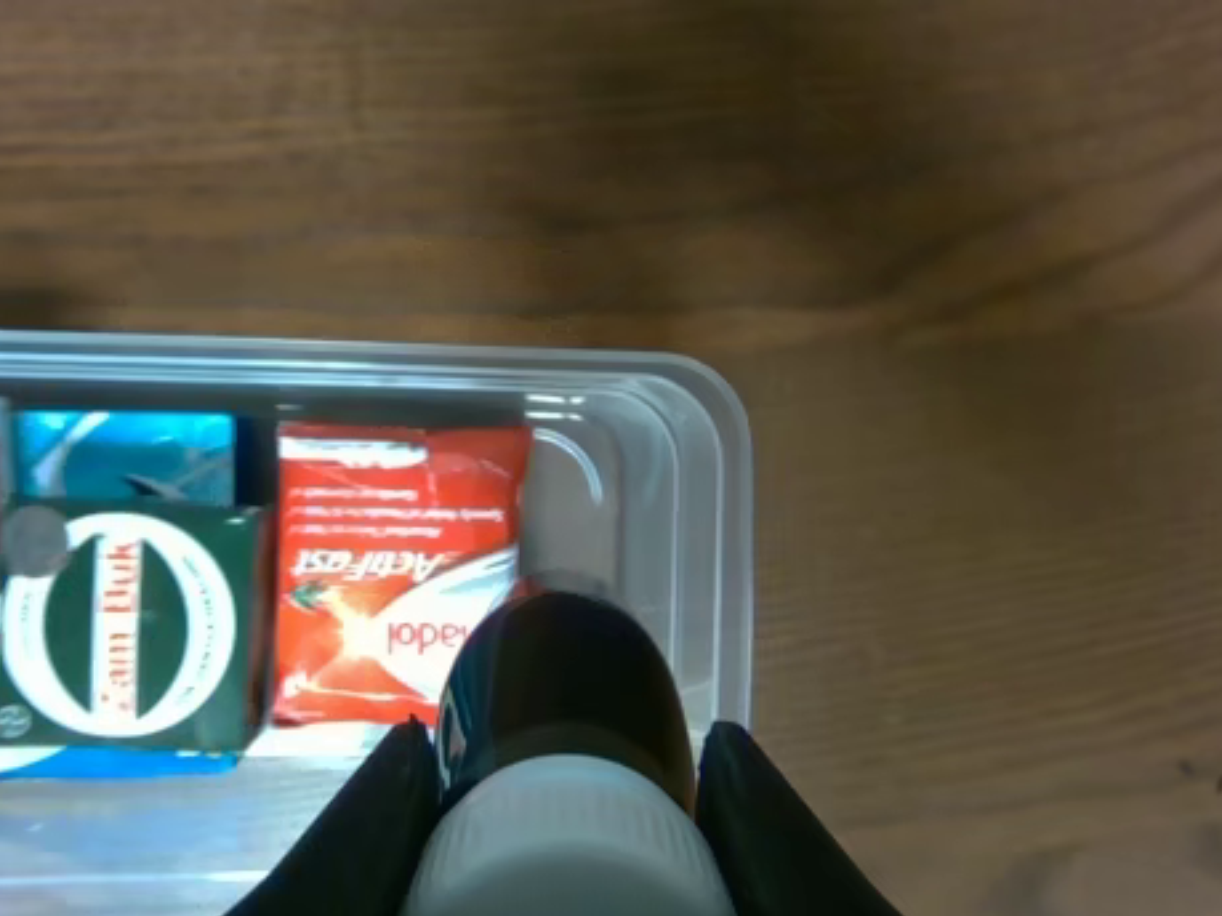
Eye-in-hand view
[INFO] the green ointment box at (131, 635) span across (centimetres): 6
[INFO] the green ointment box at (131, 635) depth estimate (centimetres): 21
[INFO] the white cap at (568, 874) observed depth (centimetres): 7
